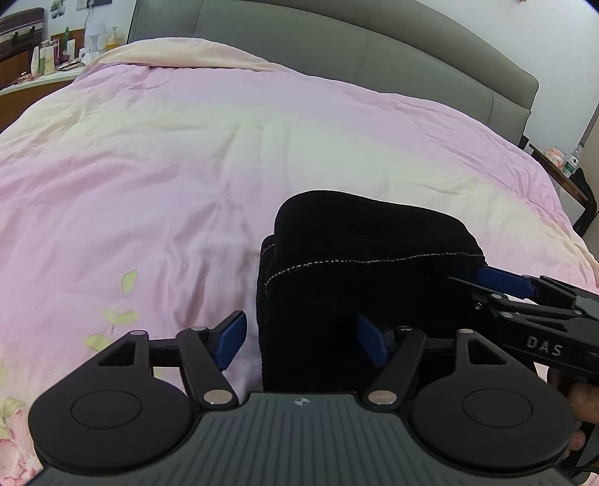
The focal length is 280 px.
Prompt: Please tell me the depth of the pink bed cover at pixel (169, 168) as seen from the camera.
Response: 29.7cm

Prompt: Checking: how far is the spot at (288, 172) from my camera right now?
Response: 35.8cm

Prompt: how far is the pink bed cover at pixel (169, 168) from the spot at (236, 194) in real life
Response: 9.4cm

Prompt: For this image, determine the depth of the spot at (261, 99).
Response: 52.4cm

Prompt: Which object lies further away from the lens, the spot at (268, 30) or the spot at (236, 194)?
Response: the spot at (268, 30)

